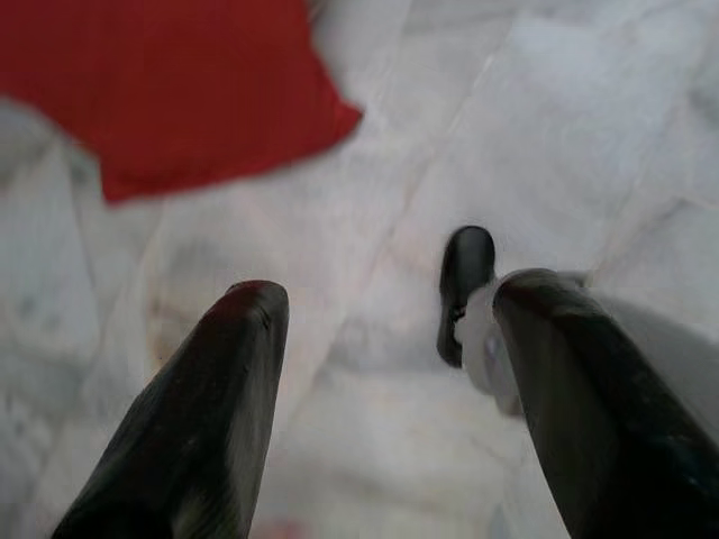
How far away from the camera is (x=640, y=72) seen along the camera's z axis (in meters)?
0.58

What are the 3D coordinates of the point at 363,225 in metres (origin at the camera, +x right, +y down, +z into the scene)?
(0.002, -0.061, 0.631)

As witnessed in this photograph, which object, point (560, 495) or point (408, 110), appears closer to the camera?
point (560, 495)

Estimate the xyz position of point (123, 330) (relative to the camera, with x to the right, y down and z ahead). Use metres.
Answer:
(-0.359, 0.093, 0.677)

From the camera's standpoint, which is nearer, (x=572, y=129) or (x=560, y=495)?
(x=560, y=495)

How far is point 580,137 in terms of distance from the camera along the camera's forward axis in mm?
591

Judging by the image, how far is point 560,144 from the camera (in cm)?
59.5

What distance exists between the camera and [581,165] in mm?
594

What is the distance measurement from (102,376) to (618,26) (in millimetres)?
875

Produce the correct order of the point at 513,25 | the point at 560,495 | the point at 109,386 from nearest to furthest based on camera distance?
1. the point at 560,495
2. the point at 513,25
3. the point at 109,386

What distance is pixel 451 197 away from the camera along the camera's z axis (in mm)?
617

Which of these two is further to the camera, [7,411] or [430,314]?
[7,411]

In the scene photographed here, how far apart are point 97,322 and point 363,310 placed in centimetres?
40.4

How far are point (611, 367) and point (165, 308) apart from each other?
2.257 feet

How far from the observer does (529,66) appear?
0.59 meters

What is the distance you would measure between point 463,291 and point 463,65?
30.0cm

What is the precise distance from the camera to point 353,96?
615mm

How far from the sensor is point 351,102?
2.016 feet

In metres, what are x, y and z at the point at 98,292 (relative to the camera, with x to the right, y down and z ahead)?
(-0.396, 0.035, 0.676)

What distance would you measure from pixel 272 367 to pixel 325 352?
0.57 meters

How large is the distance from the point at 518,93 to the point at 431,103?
11.4cm

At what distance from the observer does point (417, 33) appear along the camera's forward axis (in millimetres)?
602

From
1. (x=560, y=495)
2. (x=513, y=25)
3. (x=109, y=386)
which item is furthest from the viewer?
(x=109, y=386)
